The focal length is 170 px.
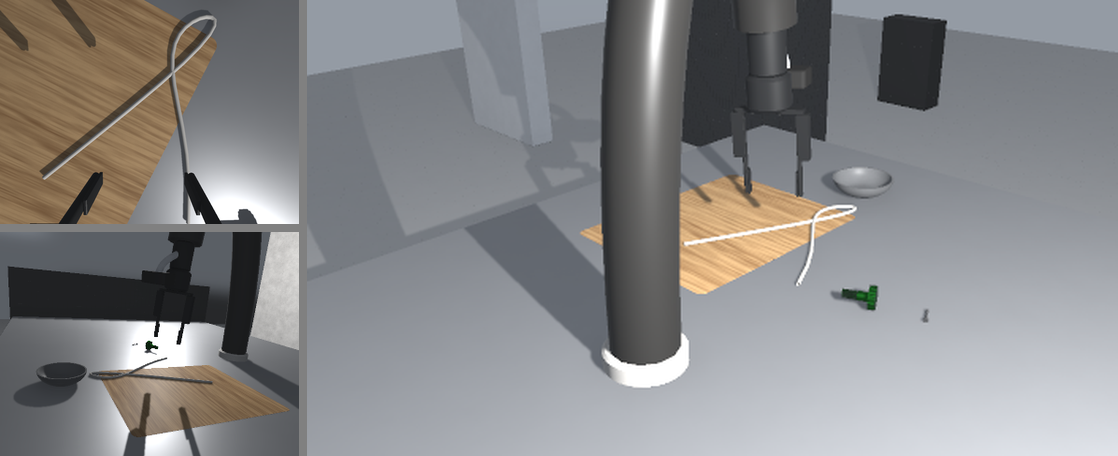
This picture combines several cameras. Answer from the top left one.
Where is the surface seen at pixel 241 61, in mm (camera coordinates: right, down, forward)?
(112, -61, 205)

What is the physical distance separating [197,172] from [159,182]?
0.048 metres

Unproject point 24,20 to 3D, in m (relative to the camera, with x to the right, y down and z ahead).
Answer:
(-0.140, -0.103, 0.190)

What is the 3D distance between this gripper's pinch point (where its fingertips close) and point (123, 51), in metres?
0.141

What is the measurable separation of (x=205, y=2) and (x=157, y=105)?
0.441ft

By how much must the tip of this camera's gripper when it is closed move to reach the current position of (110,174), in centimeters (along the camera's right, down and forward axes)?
(-4.2, 2.6, 7.7)

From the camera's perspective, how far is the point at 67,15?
0.629 ft

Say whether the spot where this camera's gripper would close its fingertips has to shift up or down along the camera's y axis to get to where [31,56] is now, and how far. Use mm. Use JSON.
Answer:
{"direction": "up", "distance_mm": 114}

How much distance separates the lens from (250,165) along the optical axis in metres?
0.213

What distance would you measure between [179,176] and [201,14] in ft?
0.648

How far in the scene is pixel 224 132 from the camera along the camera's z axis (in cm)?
20.9

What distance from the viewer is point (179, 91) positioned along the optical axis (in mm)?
203

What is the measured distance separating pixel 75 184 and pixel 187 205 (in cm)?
13.8

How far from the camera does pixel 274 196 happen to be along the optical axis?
0.713 ft

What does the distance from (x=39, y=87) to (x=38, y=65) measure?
25 millimetres

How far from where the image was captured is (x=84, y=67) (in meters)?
0.196

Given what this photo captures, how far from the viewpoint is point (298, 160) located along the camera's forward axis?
21.6cm

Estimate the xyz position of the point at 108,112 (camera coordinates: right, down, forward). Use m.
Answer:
(-0.048, 0.000, 0.200)

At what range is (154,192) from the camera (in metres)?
0.209

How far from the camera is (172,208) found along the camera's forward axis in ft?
0.694

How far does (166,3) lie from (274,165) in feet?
0.790

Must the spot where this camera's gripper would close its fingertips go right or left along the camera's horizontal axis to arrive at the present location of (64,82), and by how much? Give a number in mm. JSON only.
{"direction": "left", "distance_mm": 94}
